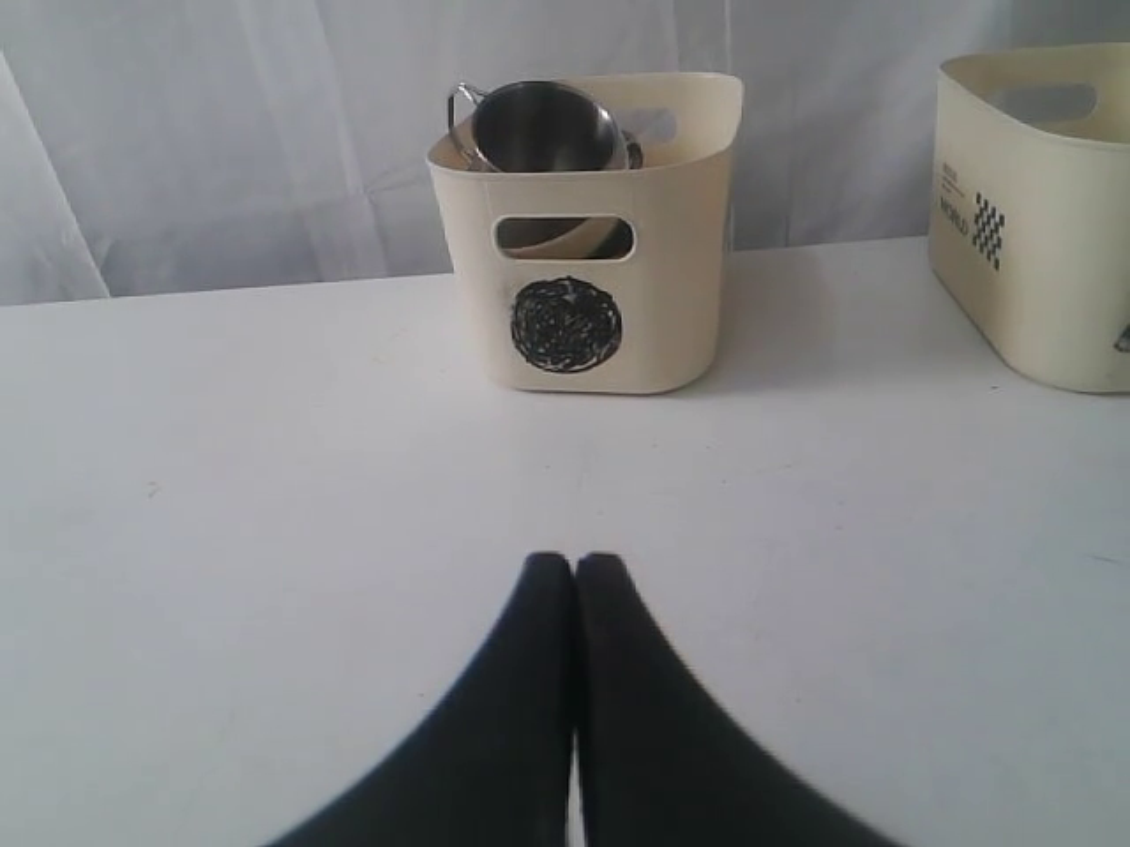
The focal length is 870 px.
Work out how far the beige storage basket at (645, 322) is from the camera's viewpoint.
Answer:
49.0 centimeters
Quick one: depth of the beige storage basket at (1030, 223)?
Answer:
46.1 centimeters
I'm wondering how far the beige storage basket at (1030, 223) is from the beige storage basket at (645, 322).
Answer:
20.7 centimeters
